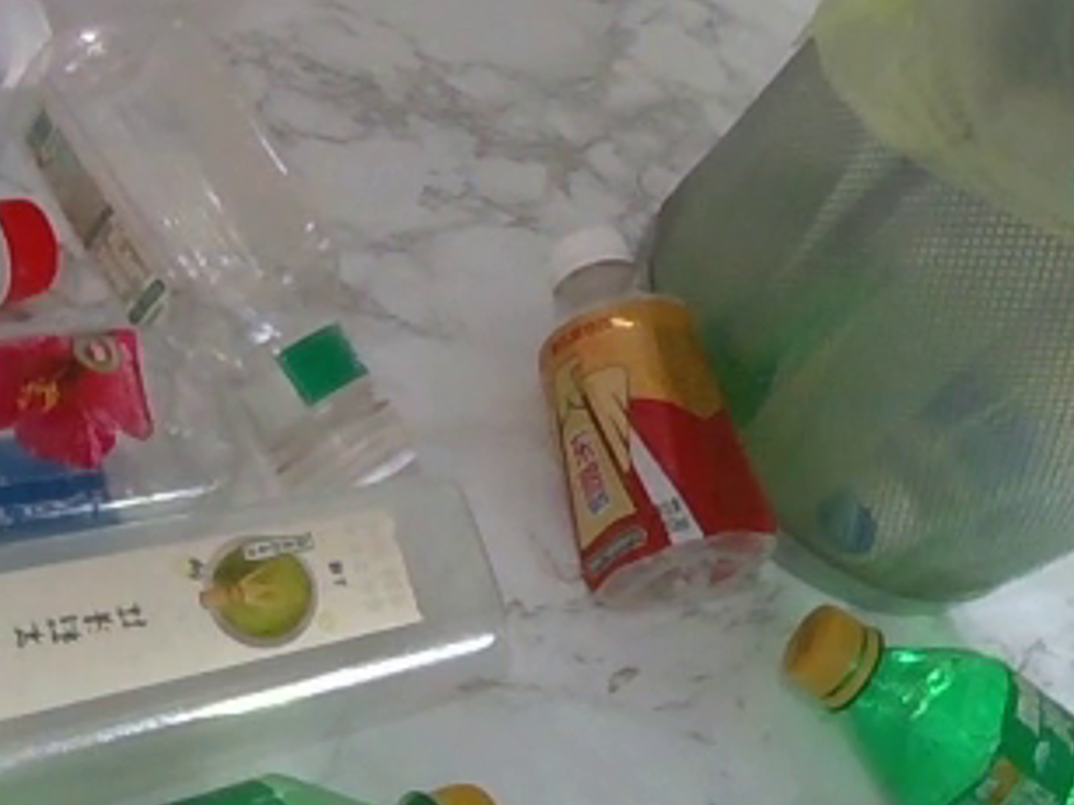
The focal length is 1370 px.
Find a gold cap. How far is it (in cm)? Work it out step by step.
Pixel: (837, 652)
Edges: (808, 690), (856, 617)
Span in the image = √((856 − 808)² + (690 − 617)²) = 87 px
Actual span ≈ 3.0 cm
Distance from the camera = focal length × actual span / span in the image = 1370 × 3.0 / 87 = 47.2 cm
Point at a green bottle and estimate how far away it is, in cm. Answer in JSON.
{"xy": [960, 740], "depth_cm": 45.3}
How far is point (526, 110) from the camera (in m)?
0.591
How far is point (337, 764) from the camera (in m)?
0.388
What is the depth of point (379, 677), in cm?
35.5
